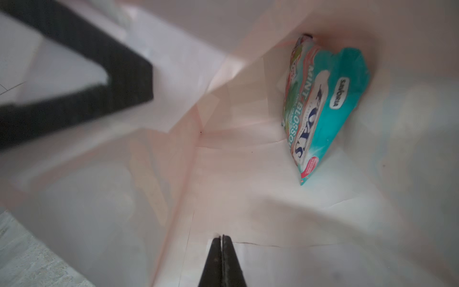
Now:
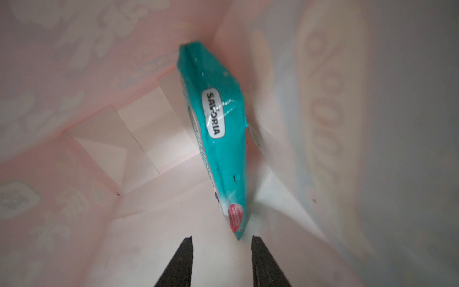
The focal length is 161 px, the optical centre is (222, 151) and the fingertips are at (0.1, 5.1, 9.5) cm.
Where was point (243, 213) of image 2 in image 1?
[315, 166]
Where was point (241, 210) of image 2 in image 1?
[316, 163]
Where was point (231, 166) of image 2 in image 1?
[330, 130]
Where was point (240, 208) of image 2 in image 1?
[316, 162]
